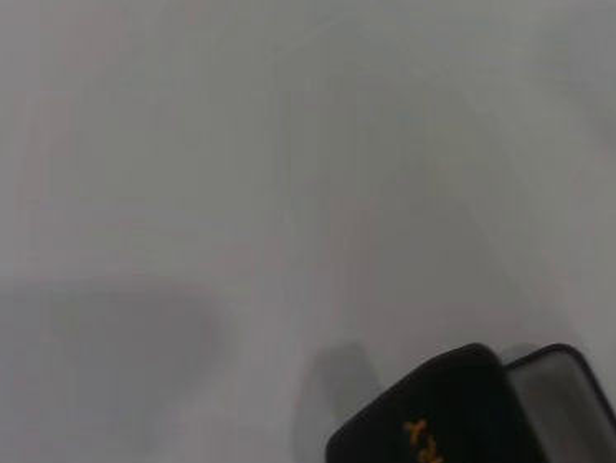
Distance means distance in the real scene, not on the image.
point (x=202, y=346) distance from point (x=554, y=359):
4.1 inches.
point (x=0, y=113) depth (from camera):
13.0 inches.
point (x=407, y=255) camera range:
12.4 inches.
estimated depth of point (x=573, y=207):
12.7 inches.
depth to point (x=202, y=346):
12.0 inches.
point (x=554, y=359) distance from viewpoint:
11.8 inches.
